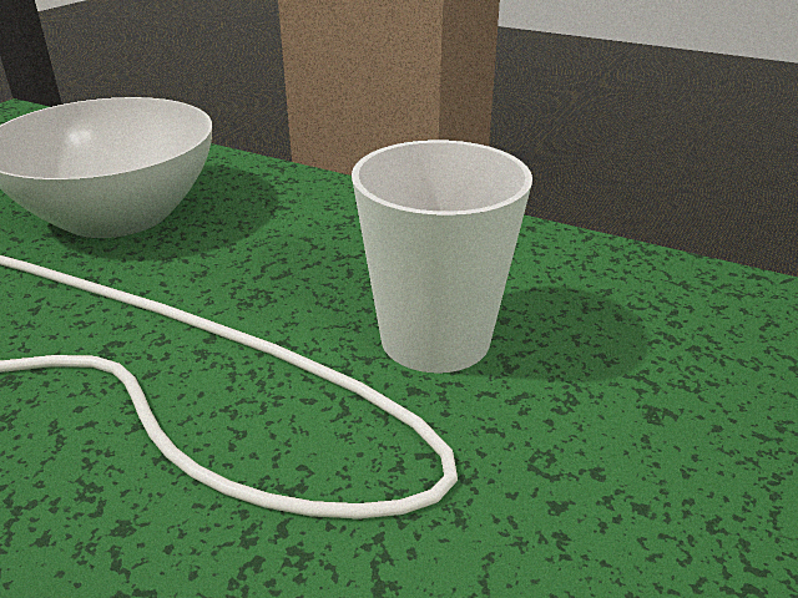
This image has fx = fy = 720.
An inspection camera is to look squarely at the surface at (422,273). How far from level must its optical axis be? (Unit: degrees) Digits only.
8

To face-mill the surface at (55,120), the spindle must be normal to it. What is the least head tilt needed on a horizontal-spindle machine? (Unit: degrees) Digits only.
15

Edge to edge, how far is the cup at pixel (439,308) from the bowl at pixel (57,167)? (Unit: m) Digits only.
0.140

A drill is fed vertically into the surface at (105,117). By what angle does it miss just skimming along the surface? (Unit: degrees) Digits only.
20

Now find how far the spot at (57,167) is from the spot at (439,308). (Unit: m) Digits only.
0.311

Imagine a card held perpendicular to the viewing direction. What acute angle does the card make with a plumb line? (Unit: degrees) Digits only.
34

